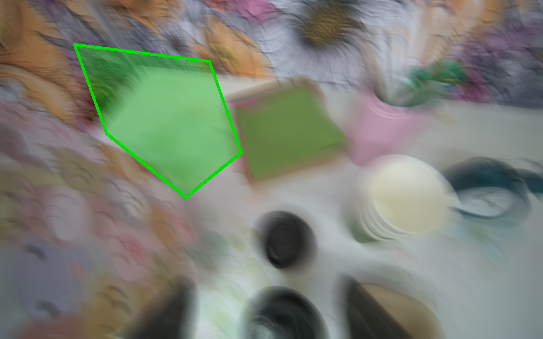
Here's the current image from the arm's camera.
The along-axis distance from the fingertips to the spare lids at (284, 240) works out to 18 centimeters.
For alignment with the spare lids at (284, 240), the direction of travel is right.
